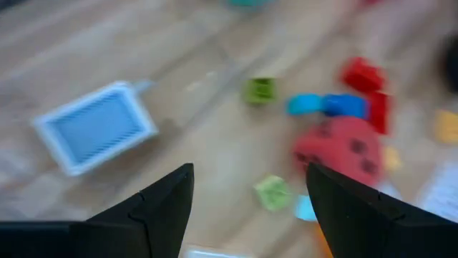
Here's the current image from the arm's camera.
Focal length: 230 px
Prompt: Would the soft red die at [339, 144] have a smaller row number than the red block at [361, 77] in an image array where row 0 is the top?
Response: no

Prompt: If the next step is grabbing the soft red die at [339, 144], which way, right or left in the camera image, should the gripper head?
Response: right

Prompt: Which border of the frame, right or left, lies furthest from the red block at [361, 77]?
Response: left

